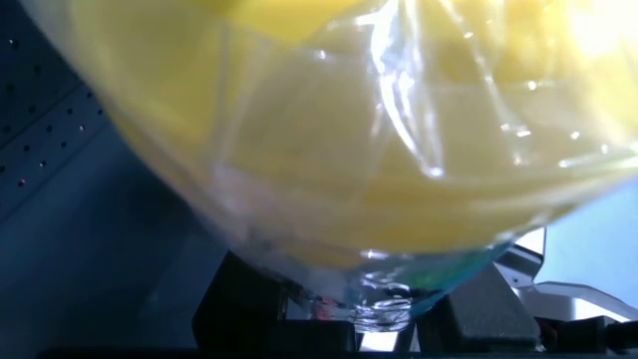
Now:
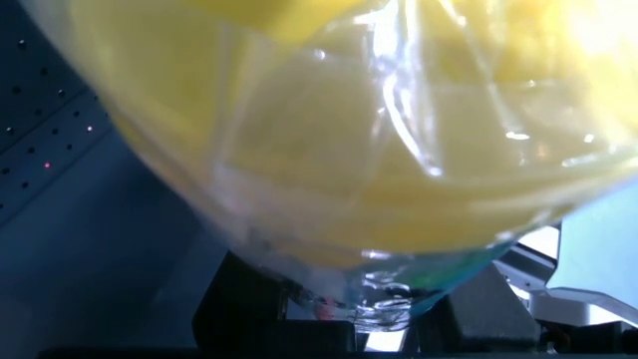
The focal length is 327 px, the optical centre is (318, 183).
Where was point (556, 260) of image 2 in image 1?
[542, 256]
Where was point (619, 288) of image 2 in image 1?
[604, 283]
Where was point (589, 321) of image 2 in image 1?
[575, 316]
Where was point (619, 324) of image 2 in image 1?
[602, 319]
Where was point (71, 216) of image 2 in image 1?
[65, 213]
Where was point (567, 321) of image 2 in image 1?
[555, 316]
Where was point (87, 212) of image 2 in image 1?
[81, 209]
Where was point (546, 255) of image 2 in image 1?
[534, 252]
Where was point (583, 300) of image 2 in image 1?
[569, 294]
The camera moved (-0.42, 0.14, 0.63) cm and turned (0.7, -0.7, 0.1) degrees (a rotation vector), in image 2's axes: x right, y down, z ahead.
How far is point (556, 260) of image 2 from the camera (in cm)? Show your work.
Match in image 1: (542, 256)
Lens distortion: small
Without the rotation = (542, 256) rotated by (-0.7, 0.7, -0.1) degrees = (549, 260)
Disparity in x = 549 - 556 = -7 px, too small to triangulate
Estimated depth ≈ 49.0 cm
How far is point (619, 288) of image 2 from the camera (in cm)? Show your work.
Match in image 1: (604, 283)
Lens distortion: small
Without the rotation = (604, 283) rotated by (-0.7, 0.7, -0.1) degrees = (612, 288)
Disparity in x = 612 - 619 = -7 px, too small to triangulate
Estimated depth ≈ 49.7 cm
